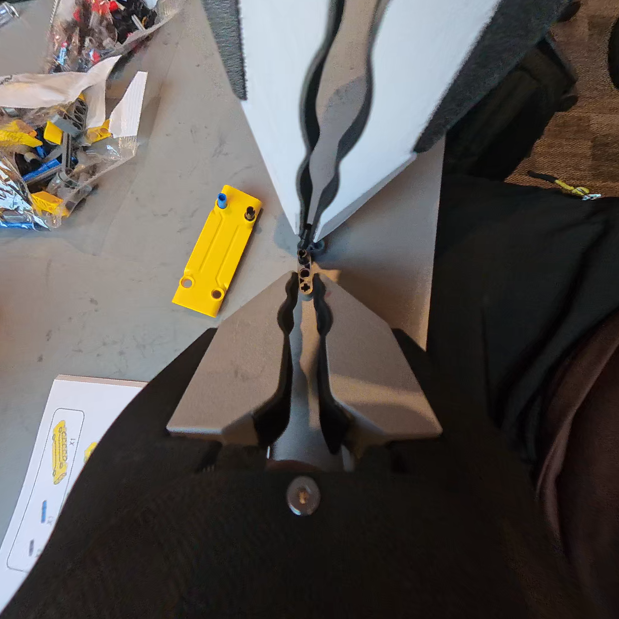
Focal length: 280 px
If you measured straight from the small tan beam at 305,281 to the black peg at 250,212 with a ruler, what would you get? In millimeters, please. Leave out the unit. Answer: 49
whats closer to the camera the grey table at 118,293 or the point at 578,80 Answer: grey table at 118,293
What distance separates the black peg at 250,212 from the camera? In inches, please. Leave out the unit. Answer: 5.9
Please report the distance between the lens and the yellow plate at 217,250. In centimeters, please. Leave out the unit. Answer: 15.1
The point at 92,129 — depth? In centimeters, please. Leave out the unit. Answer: 17.7
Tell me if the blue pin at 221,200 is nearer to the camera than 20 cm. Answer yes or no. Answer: Yes.
